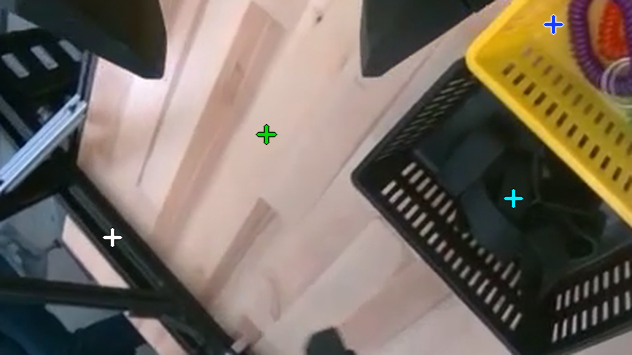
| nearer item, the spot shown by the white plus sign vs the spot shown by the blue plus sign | the spot shown by the blue plus sign |
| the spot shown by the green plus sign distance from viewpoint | 43.6 cm |
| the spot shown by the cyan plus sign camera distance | 29.8 cm |
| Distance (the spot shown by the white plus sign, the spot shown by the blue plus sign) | 56.6 cm |
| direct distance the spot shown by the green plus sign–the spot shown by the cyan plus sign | 21.3 cm |
